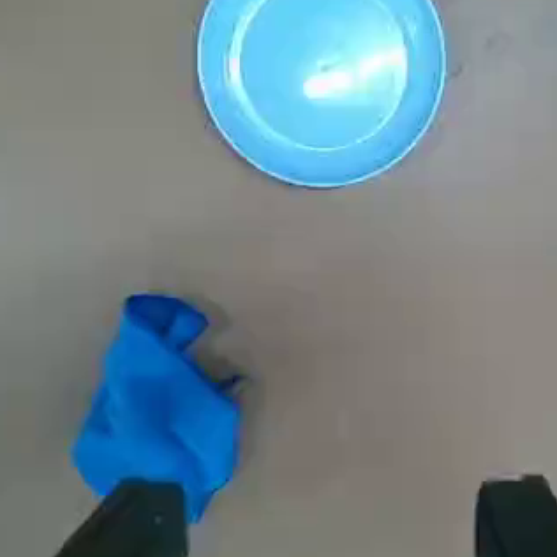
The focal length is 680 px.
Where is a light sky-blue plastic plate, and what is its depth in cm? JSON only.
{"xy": [321, 39], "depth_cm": 55.7}
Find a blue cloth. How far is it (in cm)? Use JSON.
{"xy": [159, 423], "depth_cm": 57.7}
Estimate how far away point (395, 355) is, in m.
0.62
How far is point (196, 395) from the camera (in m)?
0.58
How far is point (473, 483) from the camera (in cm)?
65.1
